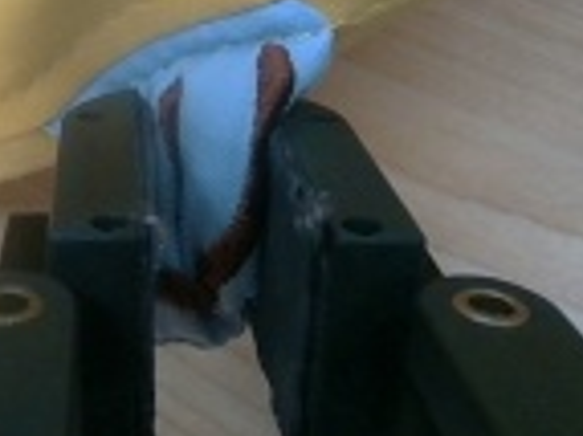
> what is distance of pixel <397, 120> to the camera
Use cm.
17.4 centimetres from the camera.
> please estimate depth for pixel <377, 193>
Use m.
Pixel <377, 193> sits about 0.086 metres away.
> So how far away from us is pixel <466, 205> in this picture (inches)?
Depth: 6.6 inches.
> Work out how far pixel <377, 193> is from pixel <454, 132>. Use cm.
9.2 centimetres or so.
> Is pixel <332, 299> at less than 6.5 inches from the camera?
Yes
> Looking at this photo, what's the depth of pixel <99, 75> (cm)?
Depth: 10.3 centimetres.
